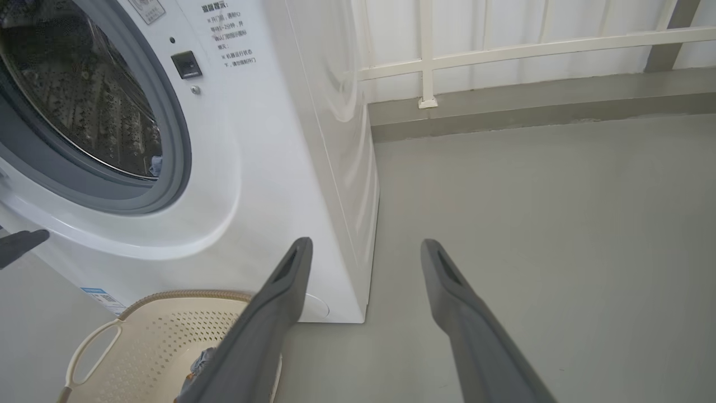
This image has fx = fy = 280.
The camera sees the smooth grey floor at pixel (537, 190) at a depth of 666 millimetres.
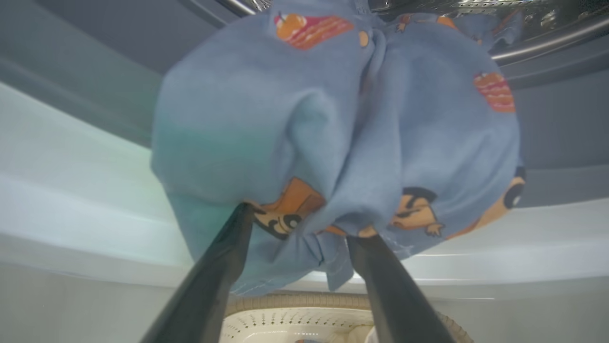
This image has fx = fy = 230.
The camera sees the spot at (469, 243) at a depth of 137 millimetres.
